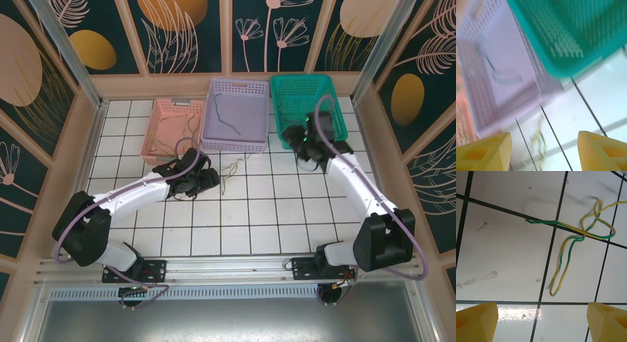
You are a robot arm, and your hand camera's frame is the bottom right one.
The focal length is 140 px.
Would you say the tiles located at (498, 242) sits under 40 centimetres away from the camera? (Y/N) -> Y.
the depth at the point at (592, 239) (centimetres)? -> The depth is 20.5 centimetres.
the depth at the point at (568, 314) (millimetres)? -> It's roughly 203 millimetres from the lens.
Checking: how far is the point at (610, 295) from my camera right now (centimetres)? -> About 24.0 centimetres from the camera.
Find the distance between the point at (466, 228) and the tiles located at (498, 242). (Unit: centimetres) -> Roughly 3.3 centimetres in a straight line.
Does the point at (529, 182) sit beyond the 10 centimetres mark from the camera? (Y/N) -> Y.
